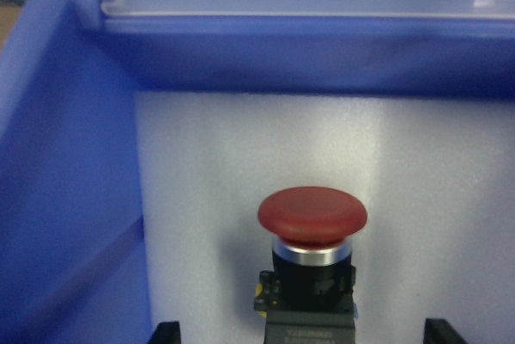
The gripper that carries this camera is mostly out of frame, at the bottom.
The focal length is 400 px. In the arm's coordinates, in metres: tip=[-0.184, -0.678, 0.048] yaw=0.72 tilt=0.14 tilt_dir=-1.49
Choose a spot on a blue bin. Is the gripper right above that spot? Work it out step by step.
Blue bin: pixel (75, 325)
Spot straight below the gripper: (299, 329)
Offset right in the picture ≈ -0.069 m
Offset up in the picture ≈ 0.022 m
Picture right, in the arm's axes = (cos(yaw), sin(yaw)) = (cos(0.72), sin(0.72)) = (0.752, 0.659)
Picture up, in the arm's axes = (-sin(yaw), cos(yaw)) = (-0.659, 0.752)
Move = offset right × picture right + offset up × picture up = -0.069 × (0.752, 0.659) + 0.022 × (-0.659, 0.752) = (-0.066, -0.029) m
Target = tip + move = (-0.184, -0.678) + (-0.066, -0.029) = (-0.250, -0.707) m
Distance to move = √((-0.066)² + (-0.029)²) = 0.072 m
Lined up (within 0.02 m)? 0.072 ≥ 0.02, so no
